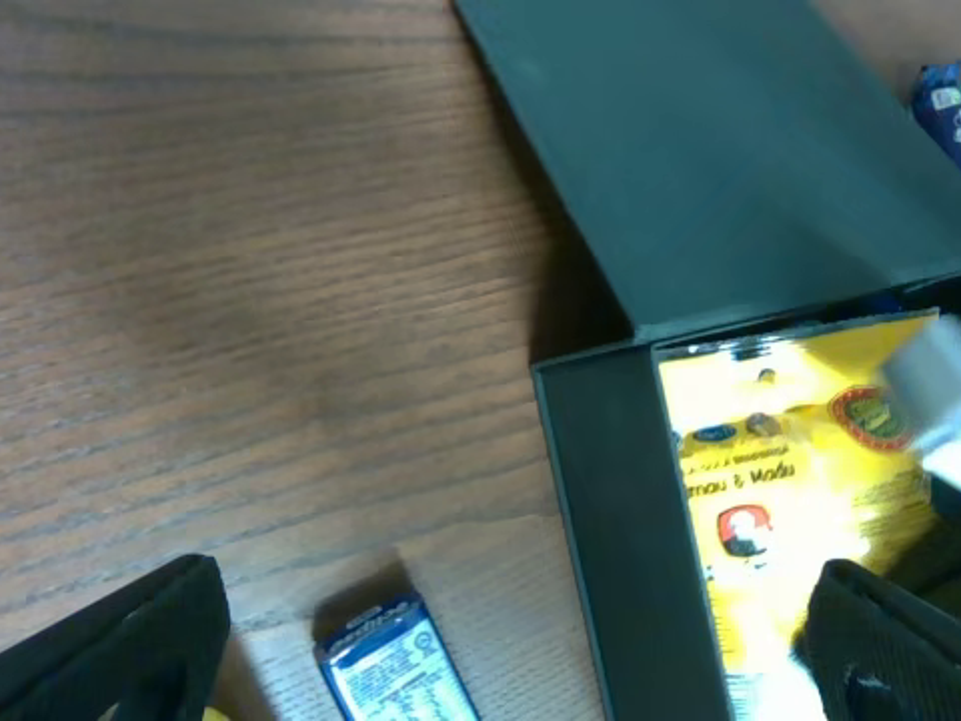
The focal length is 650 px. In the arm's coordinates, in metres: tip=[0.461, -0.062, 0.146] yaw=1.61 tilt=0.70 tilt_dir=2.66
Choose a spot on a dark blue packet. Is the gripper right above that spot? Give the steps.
Dark blue packet: at (939, 103)
Where the gripper would land: (345, 505)
Offset right in the picture: about 0.308 m
Offset up in the picture: about 0.213 m
Picture right, in the arm's axes = (cos(yaw), sin(yaw)) = (cos(1.61), sin(1.61)) = (-0.039, 0.999)
Picture up, in the arm's axes = (-sin(yaw), cos(yaw)) = (-0.999, -0.039)
Move = offset right * picture right + offset up * picture up = 0.308 * (-0.039, 0.999) + 0.213 * (-0.999, -0.039) = (-0.225, 0.299) m
Goal = tip + move = (0.461, -0.062) + (-0.225, 0.299) = (0.236, 0.237) m
Distance to move = sqrt((-0.225)^2 + 0.299^2) = 0.374 m
Lined up (within 0.02 m)? 0.374 >= 0.02, so no
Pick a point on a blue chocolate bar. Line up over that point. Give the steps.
Blue chocolate bar: at (389, 669)
Where the gripper would land: (345, 505)
Offset right in the picture: about 0.013 m
Offset up in the picture: about -0.052 m
Picture right, in the arm's axes = (cos(yaw), sin(yaw)) = (cos(1.61), sin(1.61)) = (-0.039, 0.999)
Picture up, in the arm's axes = (-sin(yaw), cos(yaw)) = (-0.999, -0.039)
Move = offset right * picture right + offset up * picture up = 0.013 * (-0.039, 0.999) + (-0.052) * (-0.999, -0.039) = (0.051, 0.015) m
Goal = tip + move = (0.461, -0.062) + (0.051, 0.015) = (0.512, -0.047) m
Distance to move = sqrt(0.051^2 + 0.015^2) = 0.053 m
Lined up before the move (within 0.02 m)? 0.053 >= 0.02, so no
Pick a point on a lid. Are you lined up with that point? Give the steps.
Lid: at (761, 191)
Where the gripper would land: (345, 505)
Offset right in the picture: about 0.141 m
Offset up in the picture: about 0.120 m
Picture right, in the arm's axes = (cos(yaw), sin(yaw)) = (cos(1.61), sin(1.61)) = (-0.039, 0.999)
Picture up, in the arm's axes = (-sin(yaw), cos(yaw)) = (-0.999, -0.039)
Move = offset right * picture right + offset up * picture up = 0.141 * (-0.039, 0.999) + 0.120 * (-0.999, -0.039) = (-0.125, 0.136) m
Goal = tip + move = (0.461, -0.062) + (-0.125, 0.136) = (0.336, 0.074) m
Distance to move = sqrt((-0.125)^2 + 0.136^2) = 0.185 m
Lined up (within 0.02 m)? 0.185 >= 0.02, so no
